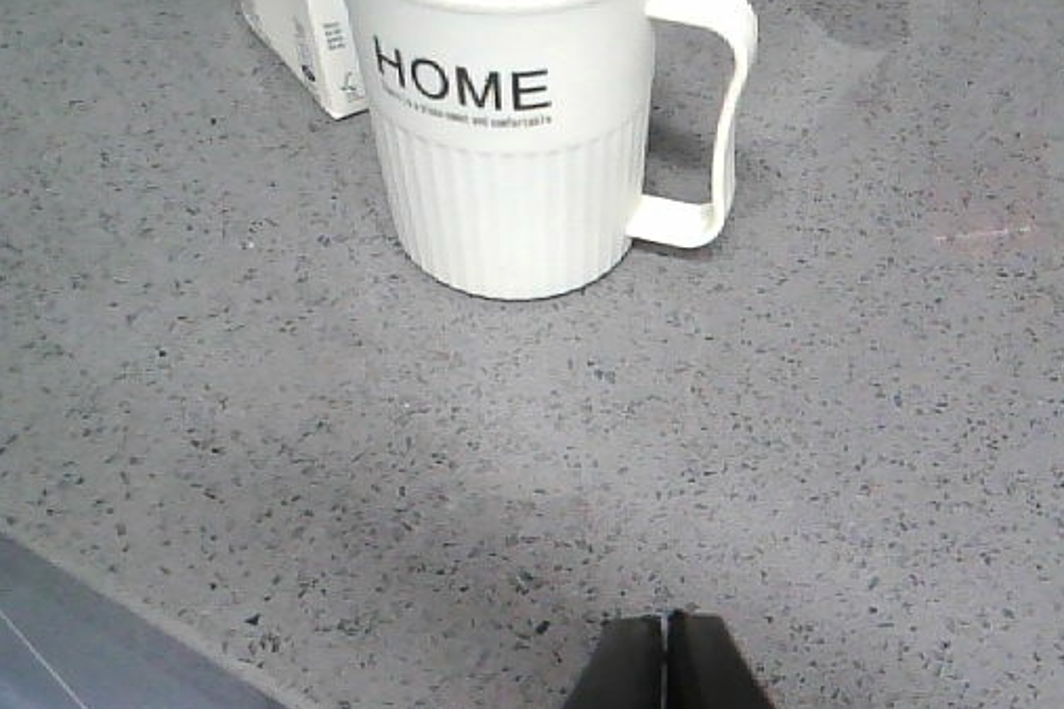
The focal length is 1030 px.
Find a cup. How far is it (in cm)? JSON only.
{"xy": [506, 70], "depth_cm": 25.1}
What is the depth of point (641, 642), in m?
0.10
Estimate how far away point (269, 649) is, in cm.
24.0
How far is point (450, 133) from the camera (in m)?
0.27
